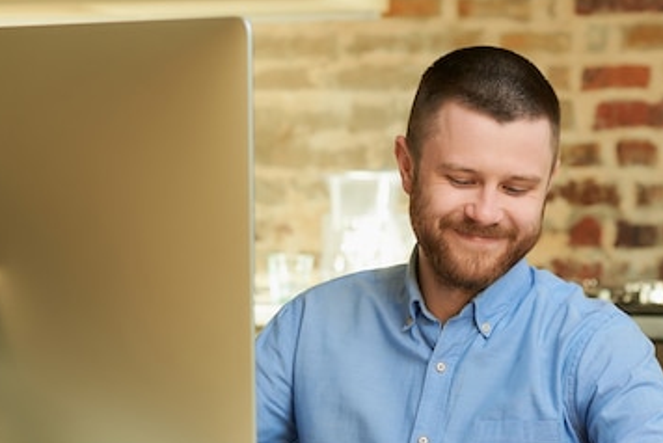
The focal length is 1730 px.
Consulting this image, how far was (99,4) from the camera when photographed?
3907mm

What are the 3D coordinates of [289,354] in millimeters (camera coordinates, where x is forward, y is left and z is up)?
(2243, 54, -173)

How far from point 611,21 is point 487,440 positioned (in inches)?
90.8

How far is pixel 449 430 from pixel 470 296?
17 centimetres

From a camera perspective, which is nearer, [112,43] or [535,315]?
[112,43]

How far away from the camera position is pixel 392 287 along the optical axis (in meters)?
2.25

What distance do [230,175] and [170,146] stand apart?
65 millimetres

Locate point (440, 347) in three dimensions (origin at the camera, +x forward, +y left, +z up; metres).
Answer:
(2.14, -0.13, -0.15)

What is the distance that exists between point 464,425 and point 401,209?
7.34 ft

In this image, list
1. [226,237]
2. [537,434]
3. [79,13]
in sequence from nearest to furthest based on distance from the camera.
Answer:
[226,237] < [537,434] < [79,13]

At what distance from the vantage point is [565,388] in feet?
6.89

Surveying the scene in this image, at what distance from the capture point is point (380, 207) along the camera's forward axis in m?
4.31

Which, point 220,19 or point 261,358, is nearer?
point 220,19

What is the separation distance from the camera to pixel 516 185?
81.5 inches

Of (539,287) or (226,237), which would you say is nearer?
(226,237)

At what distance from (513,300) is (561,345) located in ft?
0.28

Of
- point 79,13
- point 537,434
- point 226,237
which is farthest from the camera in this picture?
point 79,13

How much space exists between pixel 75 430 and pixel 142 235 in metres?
0.21

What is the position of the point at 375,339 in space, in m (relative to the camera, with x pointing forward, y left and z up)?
(2.20, -0.06, -0.15)

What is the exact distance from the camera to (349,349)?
2.20 meters

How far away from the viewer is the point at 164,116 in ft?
4.90

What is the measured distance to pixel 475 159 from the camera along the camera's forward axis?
2.07 metres

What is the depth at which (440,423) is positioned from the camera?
211 cm
